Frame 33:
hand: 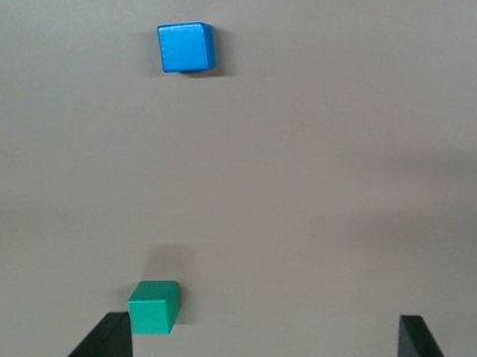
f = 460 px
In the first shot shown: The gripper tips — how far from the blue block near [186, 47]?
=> 15.2 inches
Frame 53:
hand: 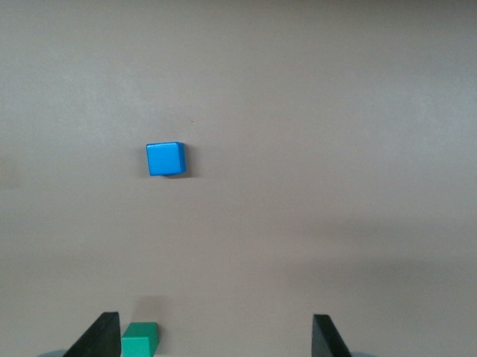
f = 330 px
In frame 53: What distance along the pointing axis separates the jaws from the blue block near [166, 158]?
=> 14.0 inches
